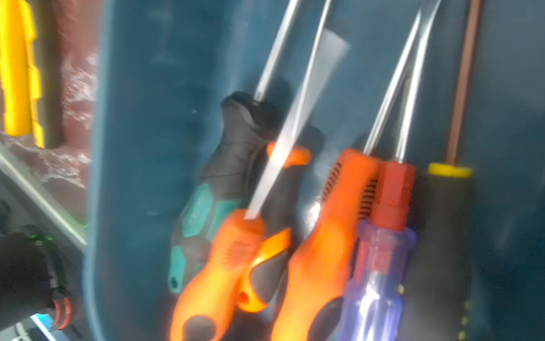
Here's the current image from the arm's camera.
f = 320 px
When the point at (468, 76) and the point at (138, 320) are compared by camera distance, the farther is the point at (138, 320).
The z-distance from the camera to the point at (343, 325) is 12.8 centimeters.
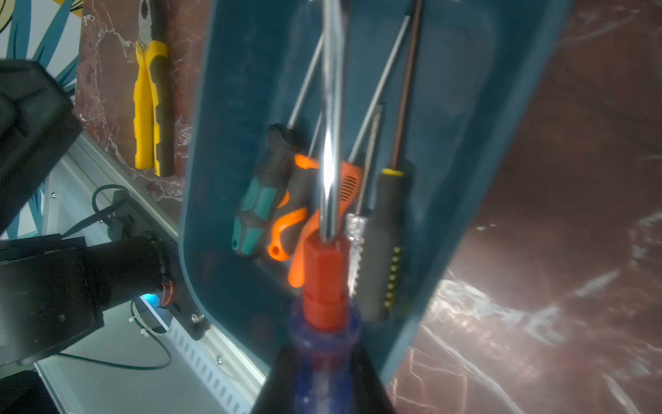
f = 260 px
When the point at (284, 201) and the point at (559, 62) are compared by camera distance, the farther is the point at (284, 201).
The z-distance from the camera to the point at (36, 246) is 19.6 centimeters.
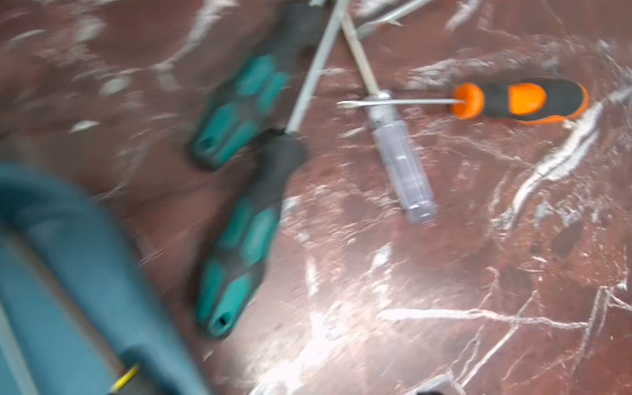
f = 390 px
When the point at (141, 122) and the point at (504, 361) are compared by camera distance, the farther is the point at (504, 361).
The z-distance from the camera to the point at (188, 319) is 21.7 centimeters.
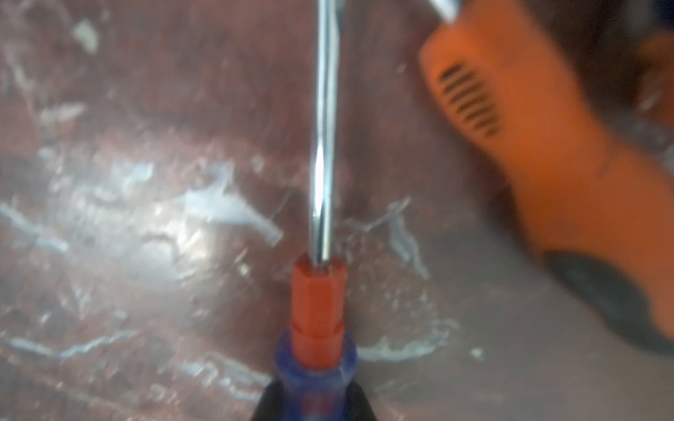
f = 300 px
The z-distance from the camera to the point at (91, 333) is 7.8 centimeters.
